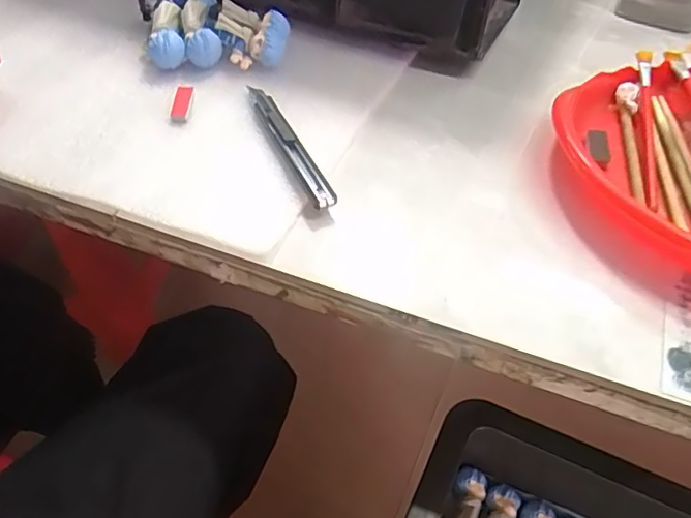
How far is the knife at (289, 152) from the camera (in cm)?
38.4
